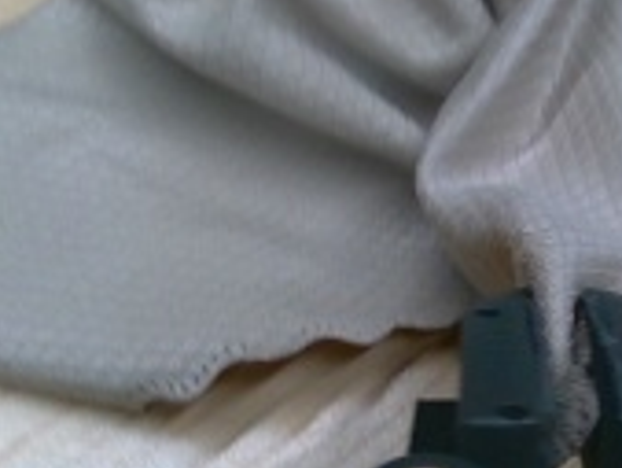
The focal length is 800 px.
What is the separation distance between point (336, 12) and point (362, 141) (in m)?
0.021

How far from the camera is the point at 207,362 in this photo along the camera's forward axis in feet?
0.412

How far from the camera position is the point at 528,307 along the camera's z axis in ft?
0.309

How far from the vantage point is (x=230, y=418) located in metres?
0.127

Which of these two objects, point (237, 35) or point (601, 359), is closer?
point (601, 359)

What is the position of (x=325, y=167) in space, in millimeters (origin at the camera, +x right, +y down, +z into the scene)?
(3, -11, 139)

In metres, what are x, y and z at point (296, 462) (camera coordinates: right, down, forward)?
(-0.002, 0.035, 0.122)

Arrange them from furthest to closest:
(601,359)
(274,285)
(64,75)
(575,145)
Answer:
(64,75), (274,285), (575,145), (601,359)

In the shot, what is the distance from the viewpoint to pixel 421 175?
0.114m

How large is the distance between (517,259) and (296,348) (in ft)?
0.135

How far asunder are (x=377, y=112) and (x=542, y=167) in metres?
0.029

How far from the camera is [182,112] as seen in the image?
0.483 feet

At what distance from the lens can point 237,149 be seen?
0.147 meters

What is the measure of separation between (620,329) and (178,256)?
0.079 m

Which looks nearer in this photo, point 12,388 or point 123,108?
point 12,388

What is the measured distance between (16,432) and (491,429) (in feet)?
0.268

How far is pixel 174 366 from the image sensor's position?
0.126 meters

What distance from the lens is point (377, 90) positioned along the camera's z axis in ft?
0.442

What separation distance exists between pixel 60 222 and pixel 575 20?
0.092 metres

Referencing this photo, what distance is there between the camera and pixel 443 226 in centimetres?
11.1

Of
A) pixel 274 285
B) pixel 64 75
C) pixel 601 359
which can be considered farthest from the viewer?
pixel 64 75

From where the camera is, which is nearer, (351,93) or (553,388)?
(553,388)

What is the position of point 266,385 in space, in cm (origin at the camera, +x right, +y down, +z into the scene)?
(-0.7, 2.4, 13.0)
